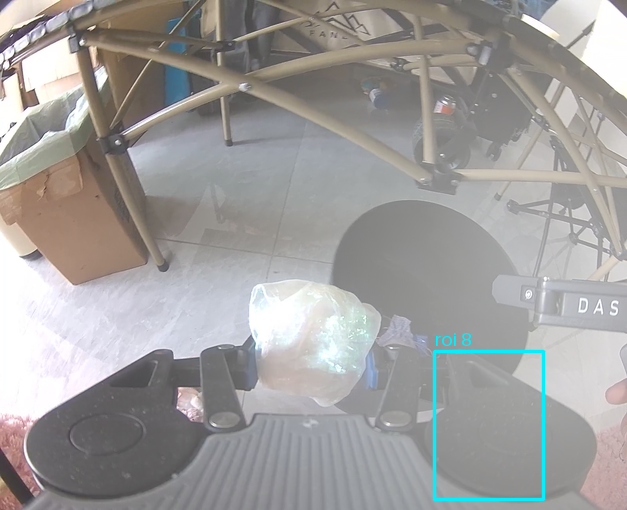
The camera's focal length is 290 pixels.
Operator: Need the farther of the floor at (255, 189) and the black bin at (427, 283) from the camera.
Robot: The floor
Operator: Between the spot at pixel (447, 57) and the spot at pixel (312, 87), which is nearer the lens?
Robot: The spot at pixel (447, 57)
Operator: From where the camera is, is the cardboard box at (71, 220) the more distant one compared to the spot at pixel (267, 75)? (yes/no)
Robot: Yes
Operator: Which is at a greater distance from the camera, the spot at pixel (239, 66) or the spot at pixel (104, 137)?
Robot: The spot at pixel (239, 66)
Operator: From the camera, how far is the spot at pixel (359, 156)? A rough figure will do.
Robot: ~779 millimetres
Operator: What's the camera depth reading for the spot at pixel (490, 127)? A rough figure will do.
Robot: ~678 millimetres
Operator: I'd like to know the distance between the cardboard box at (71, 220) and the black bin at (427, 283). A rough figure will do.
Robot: ~582 millimetres
